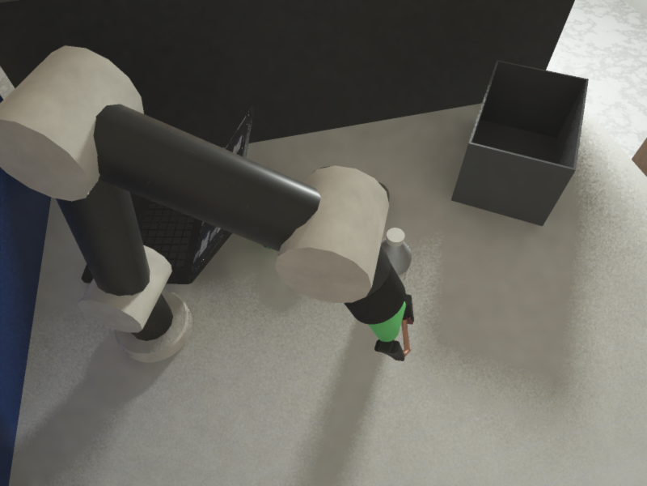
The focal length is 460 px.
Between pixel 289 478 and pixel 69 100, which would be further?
pixel 289 478

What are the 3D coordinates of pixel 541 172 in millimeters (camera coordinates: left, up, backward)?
(-421, 137, -897)

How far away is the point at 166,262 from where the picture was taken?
0.76 m

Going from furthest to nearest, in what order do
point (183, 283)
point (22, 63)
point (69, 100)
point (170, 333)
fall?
point (22, 63) > point (183, 283) > point (170, 333) > point (69, 100)

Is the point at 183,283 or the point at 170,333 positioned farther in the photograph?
the point at 183,283

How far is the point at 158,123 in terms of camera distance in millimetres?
458

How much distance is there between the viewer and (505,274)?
93.3 cm

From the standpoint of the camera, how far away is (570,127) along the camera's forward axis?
1026 mm

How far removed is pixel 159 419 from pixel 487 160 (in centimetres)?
77.2

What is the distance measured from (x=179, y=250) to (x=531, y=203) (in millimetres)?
740

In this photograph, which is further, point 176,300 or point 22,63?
point 22,63

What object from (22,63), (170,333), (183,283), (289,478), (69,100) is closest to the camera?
(69,100)

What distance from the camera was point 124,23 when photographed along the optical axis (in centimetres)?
99.6

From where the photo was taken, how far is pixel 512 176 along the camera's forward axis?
93.2 cm

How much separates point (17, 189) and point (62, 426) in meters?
0.48

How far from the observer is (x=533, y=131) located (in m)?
1.17

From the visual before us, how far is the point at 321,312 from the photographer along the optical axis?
35.16 inches

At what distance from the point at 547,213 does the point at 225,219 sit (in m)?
0.76

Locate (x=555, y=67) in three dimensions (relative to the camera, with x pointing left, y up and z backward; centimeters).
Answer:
(-121.1, 91.5, -243.1)

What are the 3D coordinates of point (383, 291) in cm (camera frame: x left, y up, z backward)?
(-6.9, -5.5, -53.4)

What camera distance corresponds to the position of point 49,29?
0.97 m

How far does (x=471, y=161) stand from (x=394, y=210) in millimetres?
193

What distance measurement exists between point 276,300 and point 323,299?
1.337ft
